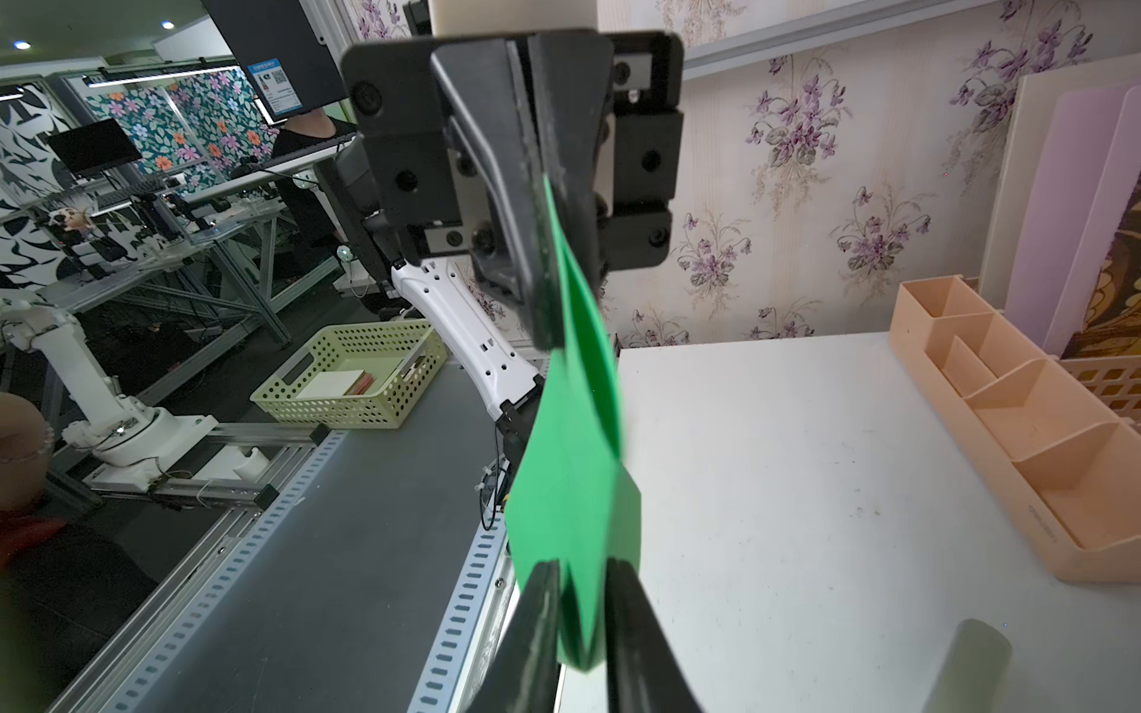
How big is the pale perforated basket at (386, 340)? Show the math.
Real span ≈ 31.4 cm
Edges: (273, 374), (435, 374)
Span in the image = 435 - 273 = 162 px
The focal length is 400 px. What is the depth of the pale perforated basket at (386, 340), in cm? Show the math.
Distance from the camera = focal length × real span / span in the image = 400 × 31.4 / 162 = 77.5 cm
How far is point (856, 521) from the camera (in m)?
0.414
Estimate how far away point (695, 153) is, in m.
0.572
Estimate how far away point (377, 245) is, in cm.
42.5
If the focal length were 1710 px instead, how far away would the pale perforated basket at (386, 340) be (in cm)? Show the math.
Distance from the camera = focal length × real span / span in the image = 1710 × 31.4 / 162 = 331.4 cm
